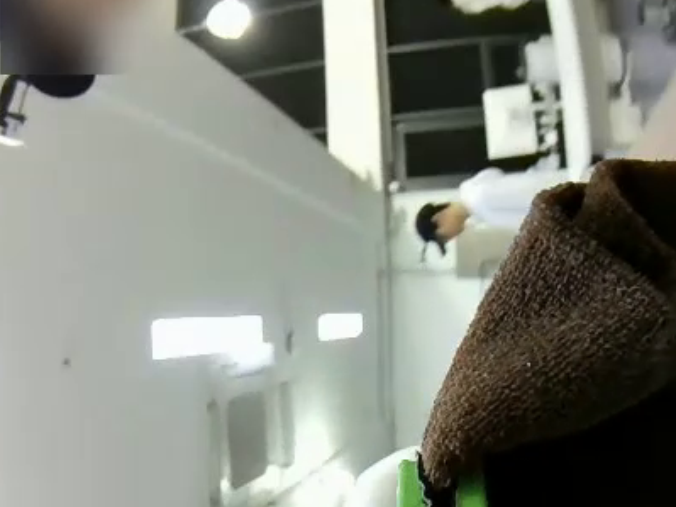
Input: Compute the depth of the point at (231, 197) in camera coordinates.
Output: Somewhere near 3.37m.
Input: Nearer to camera: the point at (439, 66), or the point at (658, 14)?
Output: I'd say the point at (658, 14).
Input: How much distance separates the camera from the point at (165, 78)?
Output: Roughly 2.79m from the viewpoint.
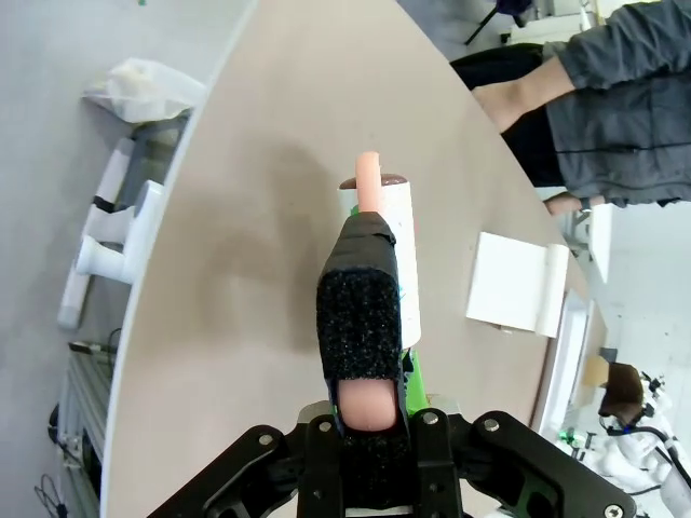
Input: Compute the depth of the point at (576, 78) in camera coordinates.
Output: Somewhere near 0.51m.
Input: Nearer to camera: the table @ (249, 216), or the point at (555, 500)?
Output: I'd say the point at (555, 500).
Input: How much distance separates the camera from the point at (166, 490)?
Output: Roughly 0.19m from the viewpoint.
